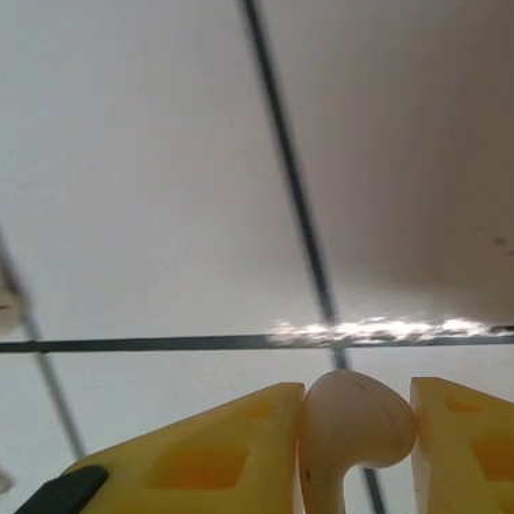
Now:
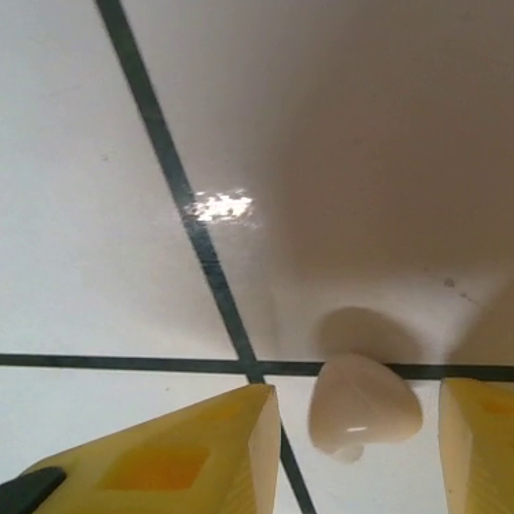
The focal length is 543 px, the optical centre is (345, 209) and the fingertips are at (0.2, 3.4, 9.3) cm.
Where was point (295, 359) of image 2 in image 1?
[373, 331]
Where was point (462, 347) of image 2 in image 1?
[510, 307]
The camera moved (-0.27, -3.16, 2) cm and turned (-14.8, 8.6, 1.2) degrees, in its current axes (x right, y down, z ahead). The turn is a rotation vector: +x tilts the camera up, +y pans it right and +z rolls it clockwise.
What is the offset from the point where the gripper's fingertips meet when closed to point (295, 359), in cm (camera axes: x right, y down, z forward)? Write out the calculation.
Same point in image 1: (373, 331)
Lens distortion: small
Without the rotation = (373, 331) rotated by (14.8, -8.6, -1.2) degrees = (292, 189)
Shift in y = 189 - 359 = -170 px
Pixels from centre = 189 - 209 = -20 px
Depth = (focal length × move down - pixels from centre × move ahead) / shift = (543 × (-3.16) - (-20) × 2) / (-170) = (-1715.88 - (-40)) / (-170) = -1675.88 / (-170) = 9.9 cm
Right of the camera = (x - centre x) × depth / focal length = (295 - 345) × 9.9 / 543 = -0.9 cm
Down from the camera = (y - centre y) × depth / focal length = (359 - 209) × 9.9 / 543 = 2.7 cm
From the fingertips = (right, down, depth) - fingertips = (-0.9, 2.7, 9.9) - (0.2, 3.4, 9.3) = (-1.1, -0.7, 0.6) cm
Would closing now pinch that exact spot? maybe
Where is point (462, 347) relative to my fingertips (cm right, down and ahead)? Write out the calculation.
Same point in image 1: (510, 307)
Lens distortion: small
Without the rotation = (510, 307) rotated by (14.8, -8.6, -1.2) degrees = (423, 162)
Shift in y = 162 - 347 = -185 px
Pixels from centre = 162 - 209 = -47 px
Depth = (focal length × move down - pixels from centre × move ahead) / shift = (543 × (-3.16) - (-47) × 2) / (-185) = (-1715.88 - (-94)) / (-185) = -1621.88 / (-185) = 8.8 cm
Right of the camera = (x - centre x) × depth / focal length = (462 - 345) × 8.8 / 543 = 1.9 cm
Down from the camera = (y - centre y) × depth / focal length = (347 - 209) × 8.8 / 543 = 2.2 cm
From the fingertips = (right, down, depth) - fingertips = (1.9, 2.2, 8.8) - (0.2, 3.4, 9.3) = (1.7, -1.2, -0.5) cm
Would closing now pinch that exact spot? maybe
